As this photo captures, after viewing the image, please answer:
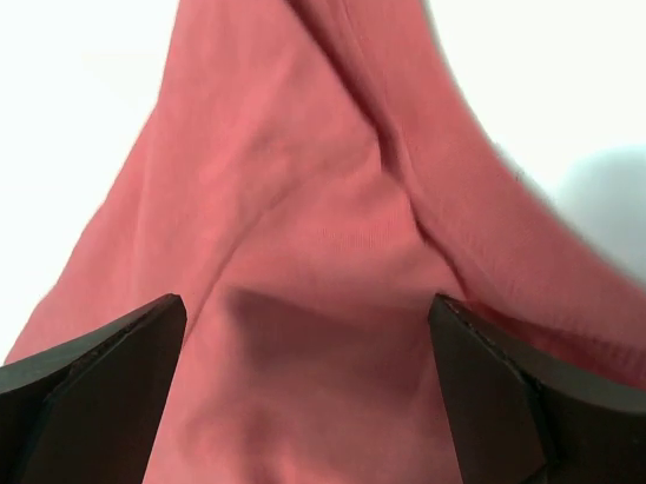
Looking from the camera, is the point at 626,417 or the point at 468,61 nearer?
the point at 626,417

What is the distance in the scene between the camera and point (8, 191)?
0.28m

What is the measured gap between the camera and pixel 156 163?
191 mm

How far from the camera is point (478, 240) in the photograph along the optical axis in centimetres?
13.8

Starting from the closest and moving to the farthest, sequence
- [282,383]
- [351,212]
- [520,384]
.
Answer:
[520,384] < [351,212] < [282,383]

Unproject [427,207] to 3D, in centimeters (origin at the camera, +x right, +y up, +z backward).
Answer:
(3.3, 1.1, -14.7)

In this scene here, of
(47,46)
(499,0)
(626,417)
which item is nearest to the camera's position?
(626,417)

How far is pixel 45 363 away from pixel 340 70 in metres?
0.13

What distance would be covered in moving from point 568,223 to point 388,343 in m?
0.07

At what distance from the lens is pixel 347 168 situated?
0.16 m

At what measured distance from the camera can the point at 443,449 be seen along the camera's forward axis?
156 millimetres

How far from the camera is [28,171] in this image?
10.31 inches

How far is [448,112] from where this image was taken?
0.14 meters

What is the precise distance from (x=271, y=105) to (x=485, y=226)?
3.44 inches

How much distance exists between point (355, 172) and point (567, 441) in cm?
10.9

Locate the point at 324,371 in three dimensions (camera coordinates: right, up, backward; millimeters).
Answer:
(1, -50, -177)

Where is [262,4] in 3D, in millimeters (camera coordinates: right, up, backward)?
(-22, 87, -169)

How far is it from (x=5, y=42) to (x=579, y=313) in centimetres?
30.9

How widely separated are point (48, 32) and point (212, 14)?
0.12 metres

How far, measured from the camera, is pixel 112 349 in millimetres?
99

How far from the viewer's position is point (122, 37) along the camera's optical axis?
21.1 centimetres

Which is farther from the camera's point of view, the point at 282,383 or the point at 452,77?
the point at 282,383

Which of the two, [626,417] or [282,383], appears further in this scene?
[282,383]
